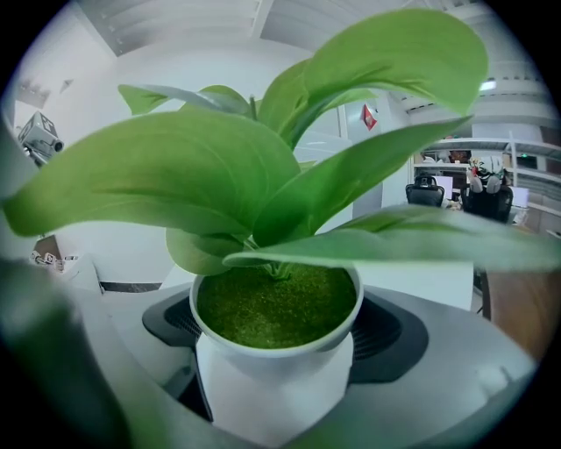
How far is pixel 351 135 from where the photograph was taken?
1.990 feet

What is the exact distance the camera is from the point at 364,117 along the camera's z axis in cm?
62.6

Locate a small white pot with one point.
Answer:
[276, 376]
